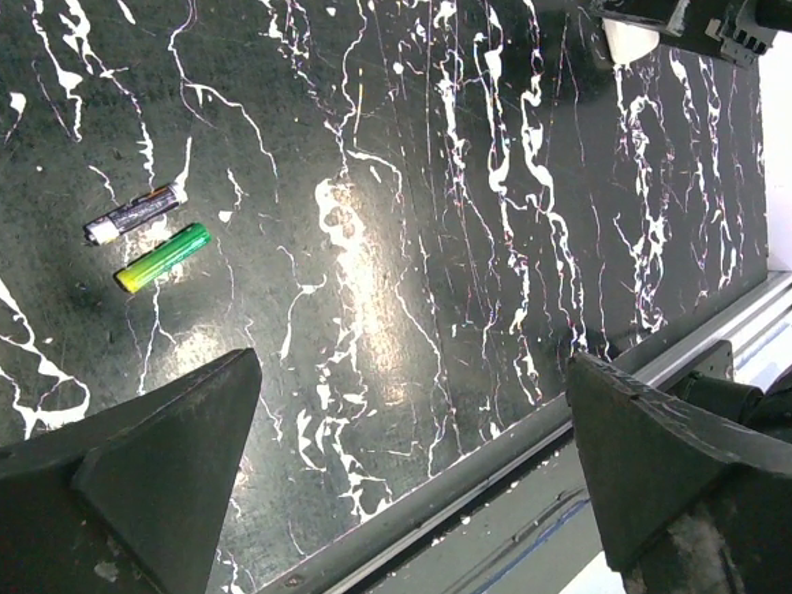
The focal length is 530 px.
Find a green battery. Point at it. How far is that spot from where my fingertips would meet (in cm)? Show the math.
Where the fingertips would meet: pixel (408, 361), depth ≈ 14.9 cm
Green battery: pixel (193, 238), depth ≈ 24.4 cm
Forward = object depth - fingertip depth = 24.4 - 14.9 = 9.5 cm
Right of the fingertips ≈ -10.0 cm
Down from the fingertips ≈ -4.4 cm
Distance = sqrt(forward^2 + right^2 + down^2) = sqrt(9.5^2 + (-10.0)^2 + (-4.4)^2) = 14.5 cm
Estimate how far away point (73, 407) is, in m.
0.23
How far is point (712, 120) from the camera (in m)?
0.54
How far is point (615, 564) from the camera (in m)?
0.11
